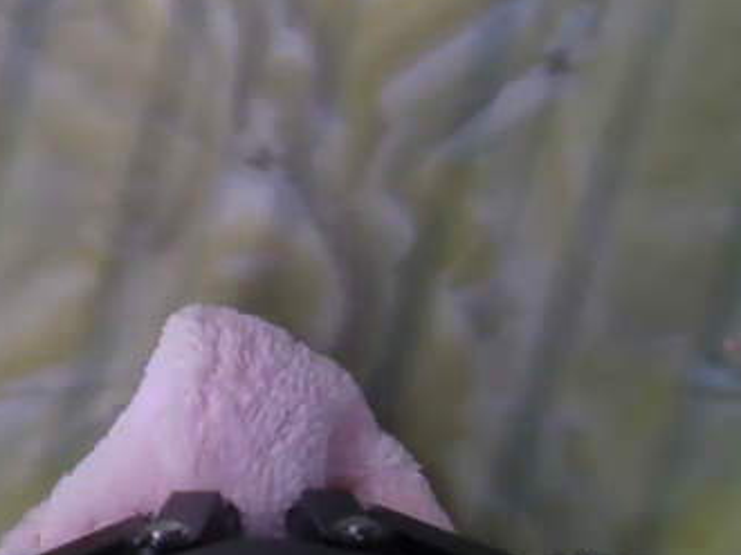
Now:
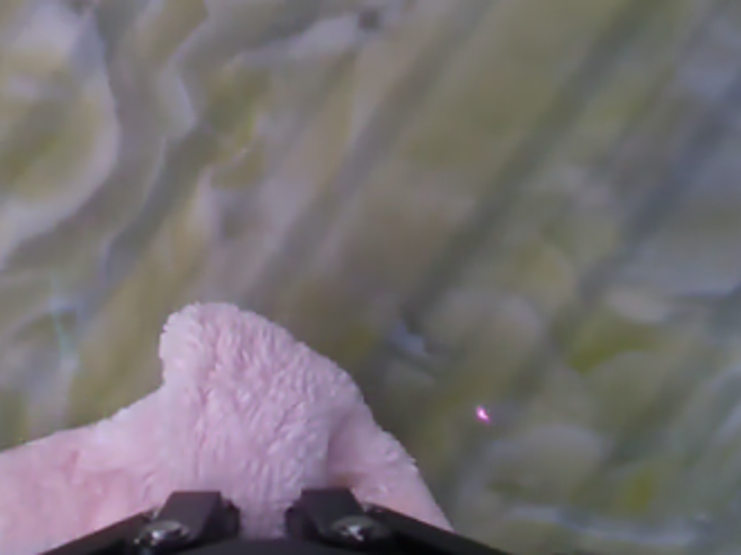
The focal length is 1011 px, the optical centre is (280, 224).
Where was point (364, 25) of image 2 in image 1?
[554, 71]
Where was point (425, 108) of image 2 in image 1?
[646, 133]
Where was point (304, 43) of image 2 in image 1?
[497, 114]
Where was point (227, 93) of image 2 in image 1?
[437, 192]
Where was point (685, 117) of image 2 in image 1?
out of view
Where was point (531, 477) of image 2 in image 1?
out of view
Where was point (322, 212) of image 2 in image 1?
[574, 275]
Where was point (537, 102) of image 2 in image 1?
out of view
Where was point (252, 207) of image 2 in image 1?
[501, 295]
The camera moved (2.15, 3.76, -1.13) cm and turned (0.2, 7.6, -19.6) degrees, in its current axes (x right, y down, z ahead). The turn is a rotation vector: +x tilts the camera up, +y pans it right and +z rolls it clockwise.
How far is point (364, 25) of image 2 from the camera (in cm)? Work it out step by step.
Match in image 1: (554, 71)
Lens distortion: small
With the camera's turn undone = (554, 71) rotated by (-0.2, -7.6, 19.6) degrees = (450, 154)
Shift in y = 154 − 25 = 129 px
Pixels from centre = 154 − 224 = -70 px
Depth = (focal length × move down − pixels from centre × move ahead) / shift = (1011 × 3.76 − (-70) × (-1.13)) / 129 = (3801.36 − 79.1) / 129 = 3722.26 / 129 = 28.9 cm
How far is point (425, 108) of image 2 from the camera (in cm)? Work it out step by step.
Match in image 1: (646, 133)
Lens distortion: small
With the camera's turn undone = (646, 133) rotated by (-0.2, -7.6, 19.6) degrees = (511, 241)
Shift in y = 241 − 108 = 133 px
Pixels from centre = 241 − 224 = 17 px
Depth = (focal length × move down − pixels from centre × move ahead) / shift = (1011 × 3.76 − 17 × (-1.13)) / 133 = (3801.36 − (-19.21)) / 133 = 3820.57 / 133 = 28.7 cm
